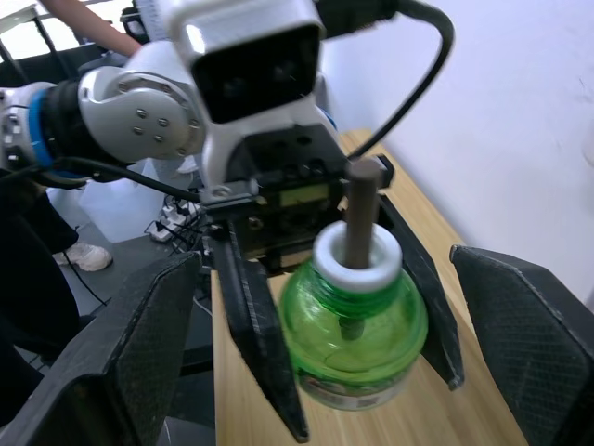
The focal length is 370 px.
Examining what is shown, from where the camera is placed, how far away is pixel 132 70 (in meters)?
0.197

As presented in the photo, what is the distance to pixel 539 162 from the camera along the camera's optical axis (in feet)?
1.147

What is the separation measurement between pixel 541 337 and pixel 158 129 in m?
0.204

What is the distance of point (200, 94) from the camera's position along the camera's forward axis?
0.379 feet

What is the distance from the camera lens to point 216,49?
0.324 feet

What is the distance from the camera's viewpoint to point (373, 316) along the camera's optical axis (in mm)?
100

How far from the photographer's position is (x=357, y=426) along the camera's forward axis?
0.975ft

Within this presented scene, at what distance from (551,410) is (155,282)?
8.0cm

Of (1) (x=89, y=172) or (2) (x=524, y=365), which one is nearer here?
(2) (x=524, y=365)

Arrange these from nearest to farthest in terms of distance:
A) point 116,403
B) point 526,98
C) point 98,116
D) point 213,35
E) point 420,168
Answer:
point 116,403 < point 213,35 < point 98,116 < point 526,98 < point 420,168

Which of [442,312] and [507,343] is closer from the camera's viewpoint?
[507,343]

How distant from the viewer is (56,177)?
243 mm

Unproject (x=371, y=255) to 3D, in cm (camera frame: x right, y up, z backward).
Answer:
(2.0, -0.8, -9.7)

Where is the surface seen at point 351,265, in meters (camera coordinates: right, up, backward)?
(0.014, -0.011, -0.094)

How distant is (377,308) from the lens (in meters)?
0.099

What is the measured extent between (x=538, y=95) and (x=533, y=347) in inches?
13.66

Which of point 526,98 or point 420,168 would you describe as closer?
point 526,98

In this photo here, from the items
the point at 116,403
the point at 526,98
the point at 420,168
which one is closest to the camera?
the point at 116,403

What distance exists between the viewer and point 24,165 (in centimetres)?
24.2

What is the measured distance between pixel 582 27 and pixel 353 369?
13.24 inches

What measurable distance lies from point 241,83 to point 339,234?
0.058m

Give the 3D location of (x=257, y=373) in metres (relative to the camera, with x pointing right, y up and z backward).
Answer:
(-0.011, -0.041, -0.100)

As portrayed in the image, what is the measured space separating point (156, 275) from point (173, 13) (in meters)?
0.075
